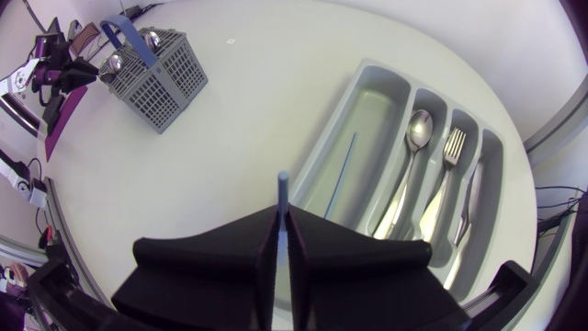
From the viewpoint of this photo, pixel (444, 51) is thirty-six centimetres away.
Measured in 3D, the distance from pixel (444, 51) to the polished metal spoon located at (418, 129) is thirty-one centimetres.
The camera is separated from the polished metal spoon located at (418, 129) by twenty-six centimetres.
